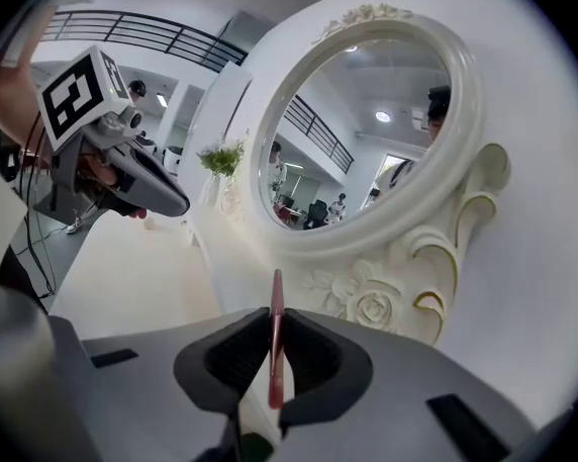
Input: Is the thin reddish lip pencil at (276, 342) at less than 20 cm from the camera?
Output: Yes.
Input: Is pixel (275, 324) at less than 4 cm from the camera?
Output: No.
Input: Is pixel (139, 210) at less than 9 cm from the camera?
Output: No.
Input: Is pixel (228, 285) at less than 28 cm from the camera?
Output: Yes.
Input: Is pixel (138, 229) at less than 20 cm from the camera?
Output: No.
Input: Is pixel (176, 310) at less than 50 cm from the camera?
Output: Yes.
